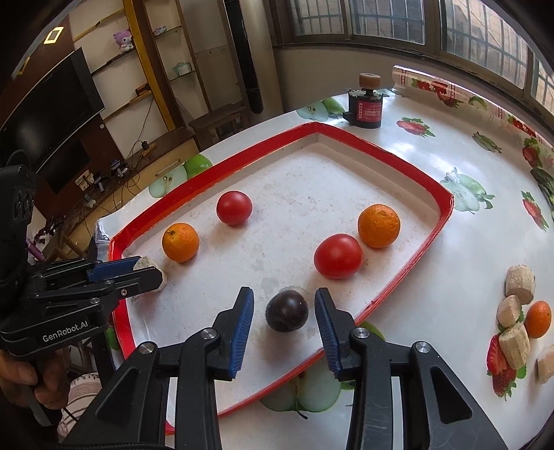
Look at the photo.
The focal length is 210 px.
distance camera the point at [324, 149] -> That's 25.9 centimeters.
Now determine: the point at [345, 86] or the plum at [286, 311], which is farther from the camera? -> I think the point at [345, 86].
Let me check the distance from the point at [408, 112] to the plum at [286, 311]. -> Around 45.6 centimeters, point to point.
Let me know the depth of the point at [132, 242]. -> Roughly 19.8 centimeters from the viewpoint.
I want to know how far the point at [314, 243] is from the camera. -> Around 17.5 centimeters.
